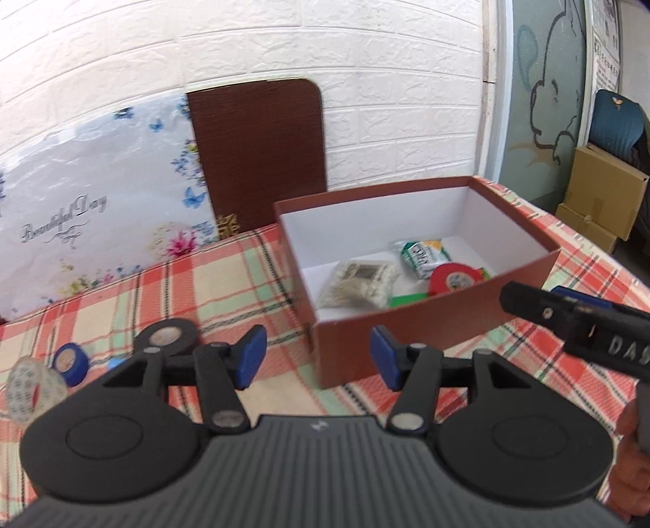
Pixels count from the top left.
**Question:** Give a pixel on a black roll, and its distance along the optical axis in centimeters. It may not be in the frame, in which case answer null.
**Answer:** (169, 335), 28.5 centimetres

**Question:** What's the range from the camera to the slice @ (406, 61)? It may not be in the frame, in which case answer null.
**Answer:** null

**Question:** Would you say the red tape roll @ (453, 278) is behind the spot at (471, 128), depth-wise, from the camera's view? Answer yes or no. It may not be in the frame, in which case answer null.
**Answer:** No

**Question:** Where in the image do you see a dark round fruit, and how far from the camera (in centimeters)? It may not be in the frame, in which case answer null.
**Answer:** null

